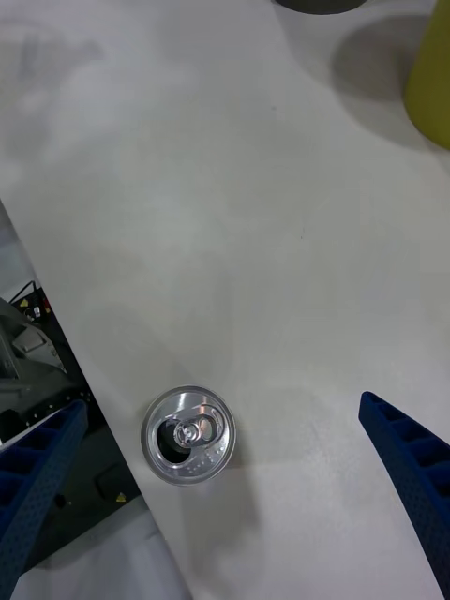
the surface at (x=61, y=132) distance from lens - 412 millimetres.
measured depth of the can near (x=187, y=435) - 197 millimetres.
est. distance the surface at (x=235, y=408) to the can near (x=187, y=435) - 107 millimetres.
Euclidean distance the surface at (x=304, y=438) to the surface at (x=213, y=233) - 201 millimetres.
the surface at (x=70, y=284) z-depth - 342 millimetres.
measured depth of the surface at (x=96, y=247) - 356 millimetres.
nearest pick (the surface at (x=304, y=438), the surface at (x=213, y=233)) - The surface at (x=304, y=438).
